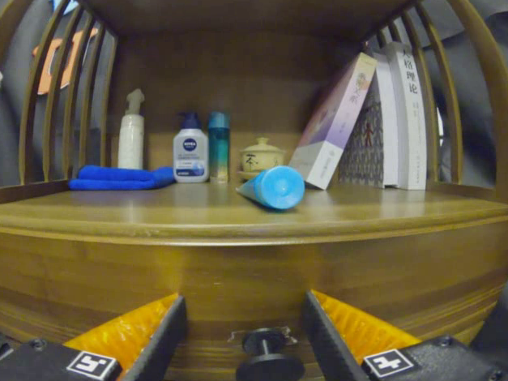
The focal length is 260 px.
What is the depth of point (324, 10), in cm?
34.3
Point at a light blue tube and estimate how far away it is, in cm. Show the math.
Location: (275, 189)
Edges: (257, 203), (300, 173)
Apparent span = √((300 − 257)² + (203 − 173)²) = 52 px
Real span ≈ 3.8 cm
Depth = focal length × real span / apparent span = 260 × 3.8 / 52 = 19.0 cm
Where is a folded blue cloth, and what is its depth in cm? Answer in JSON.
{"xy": [118, 178], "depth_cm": 33.5}
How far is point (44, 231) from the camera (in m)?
0.13
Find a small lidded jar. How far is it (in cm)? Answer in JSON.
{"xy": [261, 156], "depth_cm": 41.0}
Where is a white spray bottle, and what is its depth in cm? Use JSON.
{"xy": [131, 133], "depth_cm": 42.5}
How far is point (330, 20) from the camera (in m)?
0.38
